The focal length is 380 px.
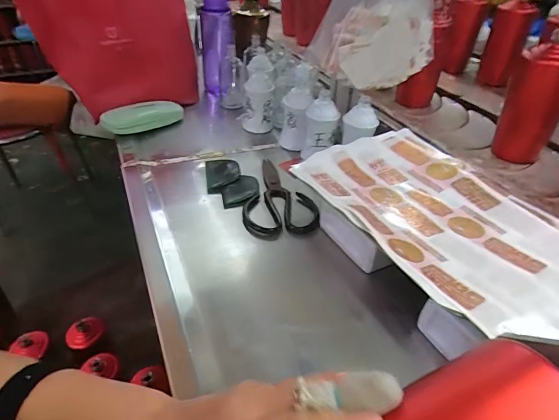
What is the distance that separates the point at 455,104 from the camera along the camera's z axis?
0.814 metres

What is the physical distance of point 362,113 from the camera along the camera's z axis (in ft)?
2.006

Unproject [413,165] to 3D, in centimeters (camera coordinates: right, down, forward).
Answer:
(19.4, -6.5, 55.5)

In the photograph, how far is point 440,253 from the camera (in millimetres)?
408

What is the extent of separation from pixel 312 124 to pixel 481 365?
470 millimetres

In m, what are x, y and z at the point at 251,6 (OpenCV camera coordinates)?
(-0.064, -0.465, 0.872)

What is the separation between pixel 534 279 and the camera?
380 mm

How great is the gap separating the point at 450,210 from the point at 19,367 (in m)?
0.468

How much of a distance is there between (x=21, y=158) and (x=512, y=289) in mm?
2128

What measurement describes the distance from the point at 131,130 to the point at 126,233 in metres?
0.911

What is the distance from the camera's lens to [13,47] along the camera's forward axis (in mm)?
2132

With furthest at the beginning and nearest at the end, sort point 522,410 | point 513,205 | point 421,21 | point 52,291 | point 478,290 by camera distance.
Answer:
point 52,291, point 421,21, point 513,205, point 478,290, point 522,410

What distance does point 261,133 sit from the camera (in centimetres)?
77.0

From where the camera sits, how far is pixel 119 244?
5.044 ft

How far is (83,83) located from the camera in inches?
30.48

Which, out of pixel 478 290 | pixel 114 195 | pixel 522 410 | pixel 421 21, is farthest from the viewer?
pixel 114 195

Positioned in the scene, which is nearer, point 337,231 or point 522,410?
point 522,410

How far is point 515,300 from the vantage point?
0.358 meters

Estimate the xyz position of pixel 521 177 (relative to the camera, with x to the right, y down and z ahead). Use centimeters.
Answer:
(38.6, -5.3, 61.0)

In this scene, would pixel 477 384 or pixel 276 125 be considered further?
pixel 276 125

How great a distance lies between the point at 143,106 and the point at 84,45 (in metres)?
0.159

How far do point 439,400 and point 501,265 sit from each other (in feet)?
0.767
